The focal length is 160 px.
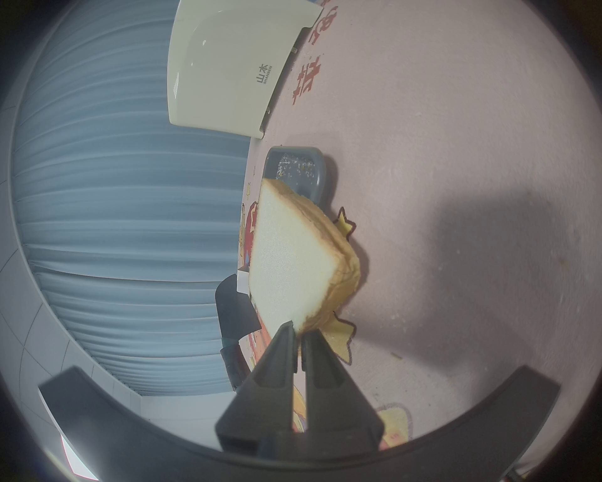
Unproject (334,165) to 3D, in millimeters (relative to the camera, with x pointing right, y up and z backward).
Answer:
(18, 41, -84)

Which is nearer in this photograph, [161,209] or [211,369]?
[161,209]

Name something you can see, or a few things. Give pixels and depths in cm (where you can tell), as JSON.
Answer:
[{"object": "plate", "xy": [295, 168], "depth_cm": 12.0}, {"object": "bread", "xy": [293, 259]}, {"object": "cream toaster", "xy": [229, 61]}]

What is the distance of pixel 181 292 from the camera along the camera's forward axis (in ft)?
3.24

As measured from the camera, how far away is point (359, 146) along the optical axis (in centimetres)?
6.7

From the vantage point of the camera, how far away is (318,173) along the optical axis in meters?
0.08

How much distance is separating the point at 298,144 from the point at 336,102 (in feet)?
0.17

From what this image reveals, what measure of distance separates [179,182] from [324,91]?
93.4 centimetres

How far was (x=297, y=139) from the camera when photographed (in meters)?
0.12

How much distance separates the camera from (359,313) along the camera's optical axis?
0.07 meters

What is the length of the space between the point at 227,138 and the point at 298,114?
0.82m

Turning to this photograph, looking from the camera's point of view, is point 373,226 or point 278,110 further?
point 278,110

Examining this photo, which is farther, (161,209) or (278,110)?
(161,209)

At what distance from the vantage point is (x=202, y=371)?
165.1 centimetres

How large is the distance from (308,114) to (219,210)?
914 millimetres

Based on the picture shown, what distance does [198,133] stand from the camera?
2.139ft

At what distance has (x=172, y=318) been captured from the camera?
3.491ft

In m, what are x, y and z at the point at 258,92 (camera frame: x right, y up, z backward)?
(-0.059, 0.204, -0.172)
